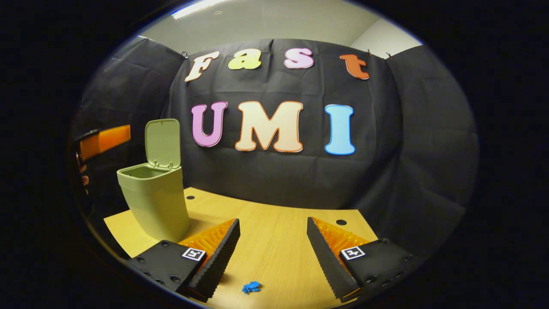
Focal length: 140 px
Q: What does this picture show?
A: A fisheye view shows a gripper's two orange and black fingers over a light wooden table with a green lidded bin and a small blue object, in front of a black backdrop with colorful letters spelling "Fast UMI".
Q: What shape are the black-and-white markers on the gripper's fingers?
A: They are square.
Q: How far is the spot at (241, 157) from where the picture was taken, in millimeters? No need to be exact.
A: 733 millimetres
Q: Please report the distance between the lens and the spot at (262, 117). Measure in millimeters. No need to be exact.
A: 697 millimetres
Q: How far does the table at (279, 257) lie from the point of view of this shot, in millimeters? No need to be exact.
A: 331 millimetres
